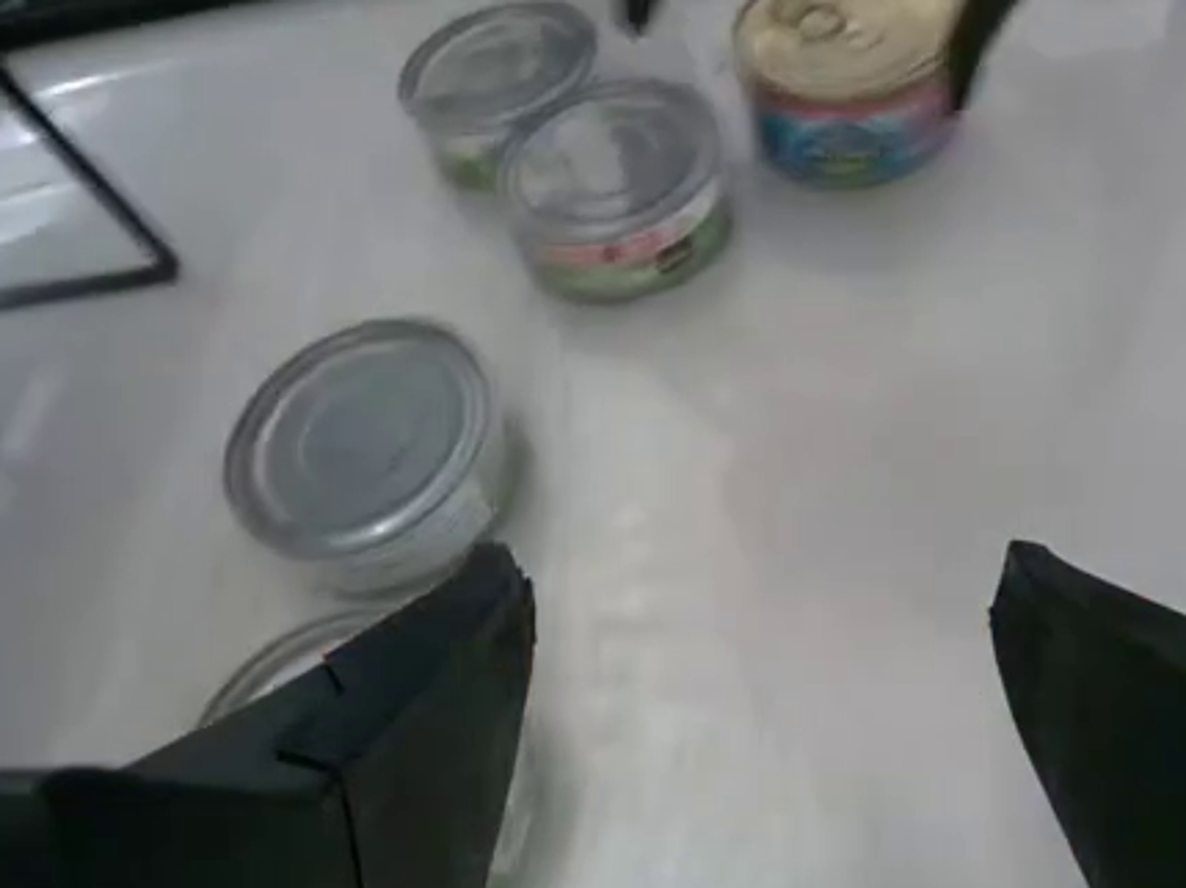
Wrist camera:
Operator: Relative position in the image: is the silver-topped can at (508, 56) right or left of the top can at (845, 26)?
Robot: left
Operator: Is the tin at (610, 180) thinner than 4 inches across? Yes or no?
Robot: yes
Operator: On the screen, to get to the silver-topped can at (508, 56), which vertical direction does the silver can at (368, 459) need to take?
Robot: up
Operator: Would a person carrying the tin at (610, 180) over to the top can at (845, 26) have to move it toward the right or the left side of the photo?
Robot: right
Operator: Versus the silver can at (368, 459), is the top can at (845, 26) further right or further left in the image?
Robot: right
Operator: To get the silver can at (368, 459) onto the top can at (845, 26), is the required image direction down or up?
Robot: up
